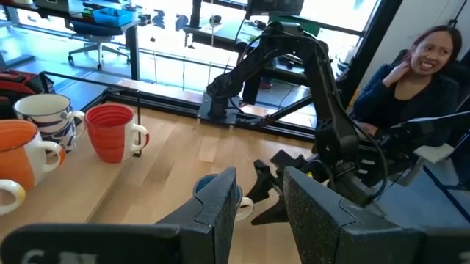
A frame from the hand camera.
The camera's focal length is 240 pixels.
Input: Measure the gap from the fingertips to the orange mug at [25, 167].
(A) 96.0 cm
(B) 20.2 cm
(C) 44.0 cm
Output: (C)
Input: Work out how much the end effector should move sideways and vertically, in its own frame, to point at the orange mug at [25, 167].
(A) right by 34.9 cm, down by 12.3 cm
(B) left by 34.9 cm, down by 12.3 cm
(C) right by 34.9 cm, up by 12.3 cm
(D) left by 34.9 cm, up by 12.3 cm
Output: (B)
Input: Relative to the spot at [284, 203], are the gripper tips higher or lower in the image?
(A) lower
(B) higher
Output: (B)
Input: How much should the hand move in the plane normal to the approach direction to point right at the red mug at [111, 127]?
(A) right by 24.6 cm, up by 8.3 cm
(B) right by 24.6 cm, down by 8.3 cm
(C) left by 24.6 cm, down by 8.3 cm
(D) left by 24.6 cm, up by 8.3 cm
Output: (C)
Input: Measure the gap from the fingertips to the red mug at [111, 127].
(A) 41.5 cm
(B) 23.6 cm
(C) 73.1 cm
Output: (A)
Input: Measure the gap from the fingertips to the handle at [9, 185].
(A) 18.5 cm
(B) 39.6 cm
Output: (B)
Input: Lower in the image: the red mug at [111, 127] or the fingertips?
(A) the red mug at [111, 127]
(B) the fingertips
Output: (B)
